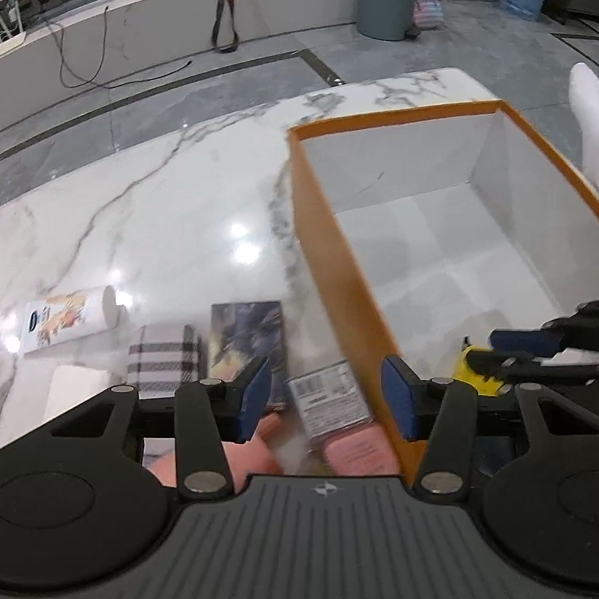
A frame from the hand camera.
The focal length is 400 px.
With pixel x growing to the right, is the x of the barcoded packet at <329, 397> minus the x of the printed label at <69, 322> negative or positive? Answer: positive
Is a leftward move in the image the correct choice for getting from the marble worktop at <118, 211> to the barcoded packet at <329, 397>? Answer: no
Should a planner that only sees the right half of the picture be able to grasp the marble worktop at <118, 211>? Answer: no
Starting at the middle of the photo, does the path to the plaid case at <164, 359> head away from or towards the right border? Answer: away from
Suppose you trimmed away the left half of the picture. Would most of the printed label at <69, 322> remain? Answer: no
